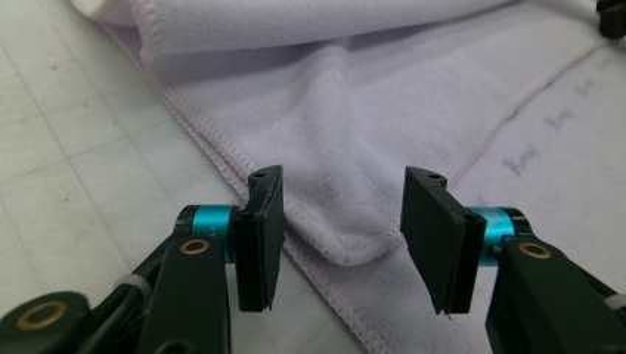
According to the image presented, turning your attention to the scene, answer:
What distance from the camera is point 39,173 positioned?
0.334 feet

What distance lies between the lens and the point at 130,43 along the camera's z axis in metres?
0.144

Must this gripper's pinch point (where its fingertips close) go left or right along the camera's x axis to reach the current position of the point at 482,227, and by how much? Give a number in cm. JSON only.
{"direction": "right", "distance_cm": 2.5}

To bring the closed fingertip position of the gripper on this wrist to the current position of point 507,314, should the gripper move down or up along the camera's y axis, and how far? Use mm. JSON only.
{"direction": "down", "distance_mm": 22}

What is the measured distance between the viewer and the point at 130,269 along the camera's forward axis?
0.092 meters

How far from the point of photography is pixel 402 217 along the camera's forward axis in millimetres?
94

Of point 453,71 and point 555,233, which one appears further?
point 453,71

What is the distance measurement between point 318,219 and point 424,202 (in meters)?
0.031

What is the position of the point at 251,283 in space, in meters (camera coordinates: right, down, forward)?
(-0.013, 0.023, 0.069)

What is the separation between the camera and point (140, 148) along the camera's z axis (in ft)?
0.378

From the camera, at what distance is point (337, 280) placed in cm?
10.0

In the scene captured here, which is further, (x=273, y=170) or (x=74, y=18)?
(x=74, y=18)

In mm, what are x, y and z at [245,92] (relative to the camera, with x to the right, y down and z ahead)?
(-27, -34, 131)

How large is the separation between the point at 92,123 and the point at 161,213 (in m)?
0.047

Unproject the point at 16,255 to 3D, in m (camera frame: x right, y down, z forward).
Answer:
(-0.081, 0.022, 0.087)

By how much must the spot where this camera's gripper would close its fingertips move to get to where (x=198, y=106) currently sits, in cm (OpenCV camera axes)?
(-5.2, -3.2, 0.5)

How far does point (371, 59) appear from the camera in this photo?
17.7 cm

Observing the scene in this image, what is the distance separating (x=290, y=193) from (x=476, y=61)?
0.172m

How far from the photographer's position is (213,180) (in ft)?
0.367

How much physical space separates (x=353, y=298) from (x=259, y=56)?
0.358ft

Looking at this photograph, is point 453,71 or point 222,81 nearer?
point 222,81

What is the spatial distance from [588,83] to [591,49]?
0.053 m

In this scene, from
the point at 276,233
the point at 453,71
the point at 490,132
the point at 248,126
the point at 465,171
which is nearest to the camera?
the point at 276,233

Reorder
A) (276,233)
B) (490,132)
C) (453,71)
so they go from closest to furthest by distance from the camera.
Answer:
(276,233)
(490,132)
(453,71)

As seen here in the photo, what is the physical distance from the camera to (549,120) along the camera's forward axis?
18.9cm

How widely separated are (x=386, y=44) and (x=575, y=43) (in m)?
0.181

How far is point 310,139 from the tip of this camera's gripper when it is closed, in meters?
0.023
